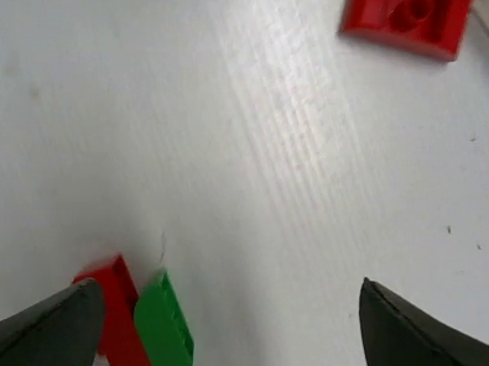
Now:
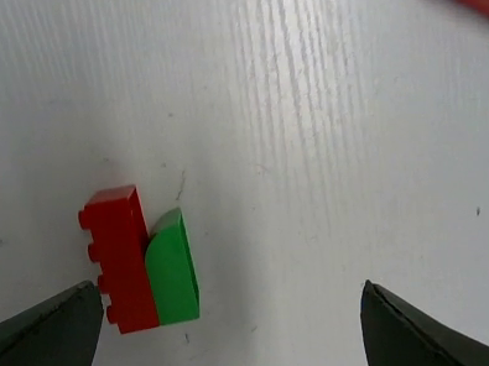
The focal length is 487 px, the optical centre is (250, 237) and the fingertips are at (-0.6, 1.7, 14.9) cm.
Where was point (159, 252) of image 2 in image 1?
[146, 309]
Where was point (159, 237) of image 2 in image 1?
[144, 296]
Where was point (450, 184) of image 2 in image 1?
[415, 208]
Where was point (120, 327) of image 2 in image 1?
out of view
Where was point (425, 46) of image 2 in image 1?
[364, 88]
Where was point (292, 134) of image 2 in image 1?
[257, 185]
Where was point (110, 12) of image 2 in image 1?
[79, 108]
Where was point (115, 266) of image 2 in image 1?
[108, 328]
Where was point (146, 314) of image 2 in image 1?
out of view
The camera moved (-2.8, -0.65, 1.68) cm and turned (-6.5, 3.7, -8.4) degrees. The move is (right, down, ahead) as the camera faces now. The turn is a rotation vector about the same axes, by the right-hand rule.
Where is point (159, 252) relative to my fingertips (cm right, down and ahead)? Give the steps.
In image 1: (146, 309)
Lens distortion: small
With the camera's turn undone = (146, 309) rotated by (6.5, -3.7, 8.4) degrees = (108, 236)
Shift in x = 108 - 159 = -51 px
Pixels from centre = 108 - 250 = -142 px
Depth = (focal length · move right - pixels from centre · move ahead) / shift = (487 · (-2.8) - (-142) · 1.68) / (-51) = (-1363.6 - (-238.56)) / (-51) = -1125.04 / (-51) = 22.1 cm
Right of the camera = (x - centre x) · depth / focal length = (159 - 250) · 22.1 / 487 = -4.1 cm
Down from the camera = (y - centre y) · depth / focal length = (252 - 237) · 22.1 / 487 = 0.7 cm
Offset = (right, down, depth) - fingertips = (-4.1, 0.7, 22.1) - (-0.6, 1.7, 14.9) = (-3.5, -1.0, 7.2) cm
Between the fingers? no
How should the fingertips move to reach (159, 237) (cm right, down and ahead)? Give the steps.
In image 1: (144, 296)
Lens distortion: small
With the camera's turn undone = (144, 296) rotated by (6.5, -3.7, 8.4) degrees = (108, 223)
Shift in x = 108 - 159 = -51 px
Pixels from centre = 108 - 250 = -142 px
Depth = (focal length · move right - pixels from centre · move ahead) / shift = (487 · (-2.8) - (-142) · 1.68) / (-51) = (-1363.6 - (-238.56)) / (-51) = -1125.04 / (-51) = 22.1 cm
Right of the camera = (x - centre x) · depth / focal length = (159 - 250) · 22.1 / 487 = -4.1 cm
Down from the camera = (y - centre y) · depth / focal length = (237 - 237) · 22.1 / 487 = 0.0 cm
Offset = (right, down, depth) - fingertips = (-4.1, 0.0, 22.1) - (-0.6, 1.7, 14.9) = (-3.5, -1.7, 7.2) cm
Between the fingers? no
